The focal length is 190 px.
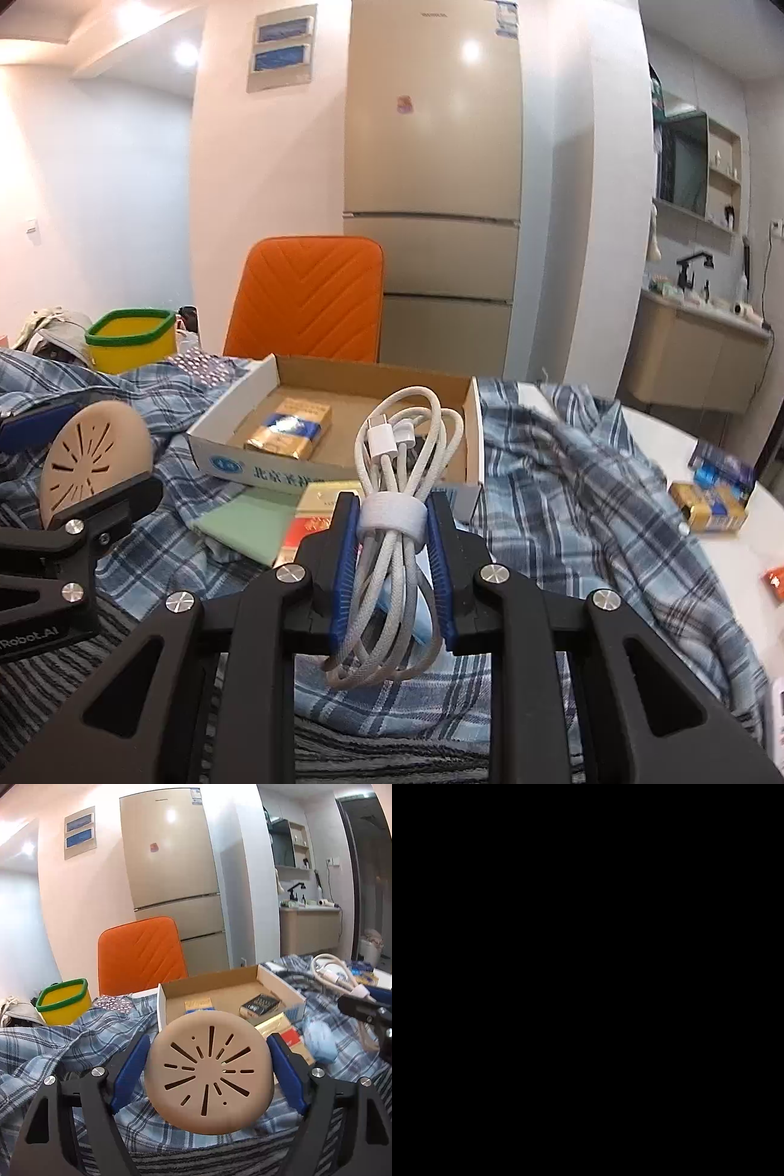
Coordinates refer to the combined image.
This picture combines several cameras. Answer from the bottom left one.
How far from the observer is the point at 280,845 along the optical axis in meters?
1.346

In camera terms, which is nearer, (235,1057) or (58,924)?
(235,1057)

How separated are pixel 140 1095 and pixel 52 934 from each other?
1.728 meters

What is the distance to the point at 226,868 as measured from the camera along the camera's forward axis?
1.358m

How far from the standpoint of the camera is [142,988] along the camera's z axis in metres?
0.698

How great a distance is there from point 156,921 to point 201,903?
18.92 inches

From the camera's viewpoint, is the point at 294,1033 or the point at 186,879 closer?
the point at 294,1033

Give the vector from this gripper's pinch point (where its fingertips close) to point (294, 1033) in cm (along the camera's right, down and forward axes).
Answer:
(11.6, 2.9, 7.4)

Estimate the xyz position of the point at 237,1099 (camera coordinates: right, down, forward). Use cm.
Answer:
(2.1, 6.3, 8.1)

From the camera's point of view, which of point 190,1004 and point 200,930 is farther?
point 200,930

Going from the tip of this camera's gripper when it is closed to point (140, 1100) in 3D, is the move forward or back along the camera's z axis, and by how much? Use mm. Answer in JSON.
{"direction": "forward", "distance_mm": 56}

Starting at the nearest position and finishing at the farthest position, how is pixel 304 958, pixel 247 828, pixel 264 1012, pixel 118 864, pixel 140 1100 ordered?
pixel 140 1100
pixel 264 1012
pixel 304 958
pixel 247 828
pixel 118 864

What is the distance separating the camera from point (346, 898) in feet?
4.287

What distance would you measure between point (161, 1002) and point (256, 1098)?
11.52 inches

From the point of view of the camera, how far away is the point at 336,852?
1.161 meters

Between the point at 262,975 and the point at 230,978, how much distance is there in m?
0.076

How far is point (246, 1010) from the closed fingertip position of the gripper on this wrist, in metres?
0.197

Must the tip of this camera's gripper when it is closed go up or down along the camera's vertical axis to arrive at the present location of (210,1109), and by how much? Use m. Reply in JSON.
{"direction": "down", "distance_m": 0.029}

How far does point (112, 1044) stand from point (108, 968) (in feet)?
1.642

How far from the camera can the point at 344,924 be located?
1.437 m

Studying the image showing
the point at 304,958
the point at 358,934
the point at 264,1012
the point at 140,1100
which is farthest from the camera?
the point at 358,934

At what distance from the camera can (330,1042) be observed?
18.9 centimetres

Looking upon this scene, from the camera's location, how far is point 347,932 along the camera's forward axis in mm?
1427

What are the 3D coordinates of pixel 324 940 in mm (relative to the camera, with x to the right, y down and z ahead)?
(1207, -384, 1417)

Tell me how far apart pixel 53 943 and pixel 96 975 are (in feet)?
1.783

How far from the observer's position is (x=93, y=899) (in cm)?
127.8

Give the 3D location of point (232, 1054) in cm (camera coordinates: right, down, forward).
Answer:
(2.0, 4.1, 9.5)
